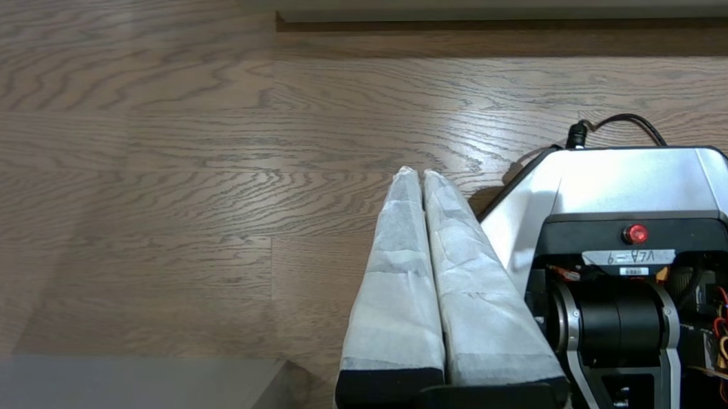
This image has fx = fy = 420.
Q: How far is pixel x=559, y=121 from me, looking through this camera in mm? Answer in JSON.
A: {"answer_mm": 827}
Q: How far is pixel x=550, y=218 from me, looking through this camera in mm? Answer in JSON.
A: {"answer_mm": 581}
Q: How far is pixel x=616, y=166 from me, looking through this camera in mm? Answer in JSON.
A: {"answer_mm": 576}
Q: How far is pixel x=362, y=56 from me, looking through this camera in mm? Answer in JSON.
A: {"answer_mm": 859}
